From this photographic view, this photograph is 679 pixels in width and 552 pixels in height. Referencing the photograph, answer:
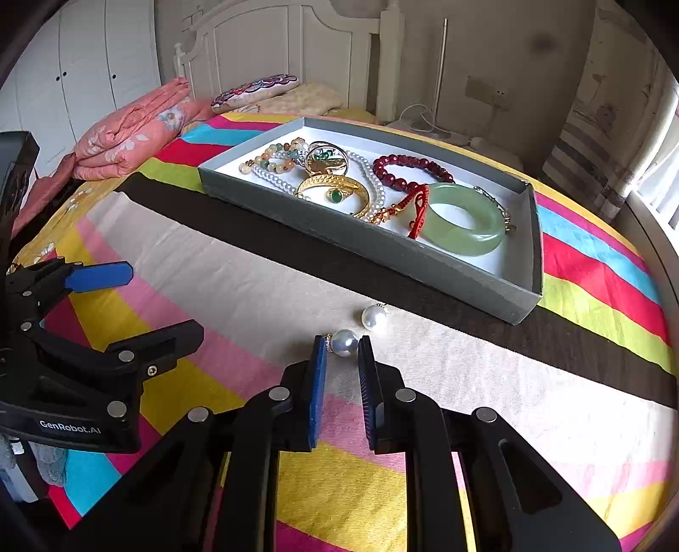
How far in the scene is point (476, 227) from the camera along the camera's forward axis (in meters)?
0.20

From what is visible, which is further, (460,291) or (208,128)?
(208,128)

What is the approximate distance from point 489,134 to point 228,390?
3.583ft

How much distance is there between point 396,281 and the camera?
0.528 ft

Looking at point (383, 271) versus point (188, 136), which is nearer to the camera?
point (383, 271)

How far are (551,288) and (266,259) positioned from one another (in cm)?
21.9

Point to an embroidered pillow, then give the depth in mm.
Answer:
(255, 91), 731 mm

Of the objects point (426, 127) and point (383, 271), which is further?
point (426, 127)

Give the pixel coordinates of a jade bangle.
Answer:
(465, 221)

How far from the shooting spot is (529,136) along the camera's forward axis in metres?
0.68

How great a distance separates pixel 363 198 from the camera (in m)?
0.21

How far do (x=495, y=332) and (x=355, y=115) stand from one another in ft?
3.19

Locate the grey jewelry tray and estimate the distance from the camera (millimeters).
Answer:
(425, 263), 144 millimeters

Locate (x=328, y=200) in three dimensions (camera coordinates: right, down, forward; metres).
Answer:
(-0.011, -0.067, 0.211)

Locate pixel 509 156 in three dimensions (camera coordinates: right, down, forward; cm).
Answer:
(60.3, -44.8, 72.1)

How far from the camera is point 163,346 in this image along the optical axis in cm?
9.4

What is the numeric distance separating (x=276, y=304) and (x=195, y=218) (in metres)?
0.13

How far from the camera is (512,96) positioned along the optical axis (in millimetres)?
612

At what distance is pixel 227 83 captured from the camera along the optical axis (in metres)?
1.08

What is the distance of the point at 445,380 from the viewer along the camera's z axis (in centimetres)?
12.0
